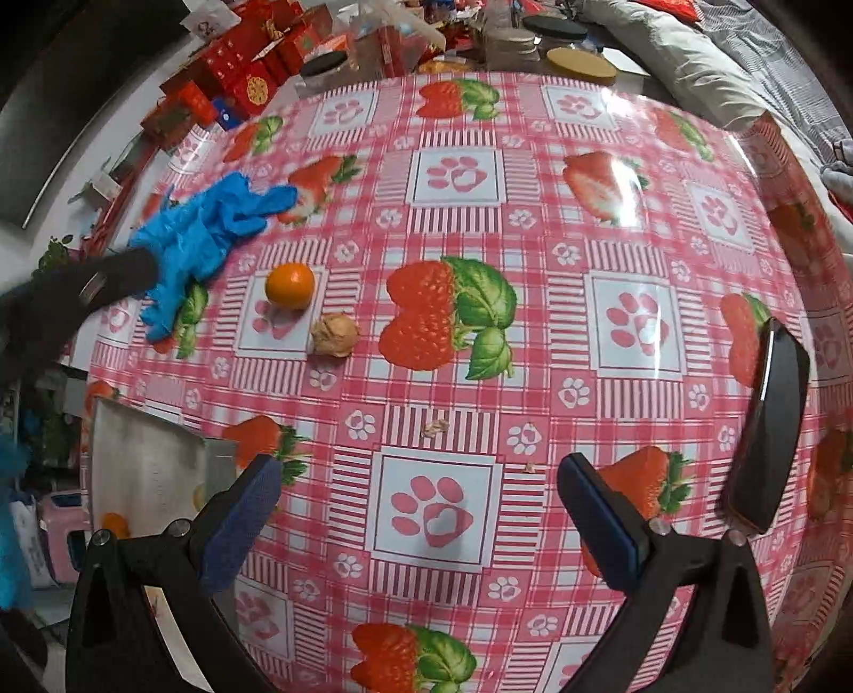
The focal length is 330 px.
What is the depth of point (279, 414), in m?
0.208
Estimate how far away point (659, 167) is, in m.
0.198
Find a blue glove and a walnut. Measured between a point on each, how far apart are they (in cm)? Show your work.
Blue glove: pixel (191, 239), depth ≈ 22.9 cm
Walnut: pixel (336, 333), depth ≈ 18.6 cm
Gap across the image ≈ 18.5 cm
Depth gap = 22.9 - 18.6 = 4.3 cm
Straight-line distance = sqrt(gap across the image^2 + depth gap^2) = sqrt(18.5^2 + 4.3^2) = 19.0 cm
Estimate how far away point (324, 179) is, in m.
0.254
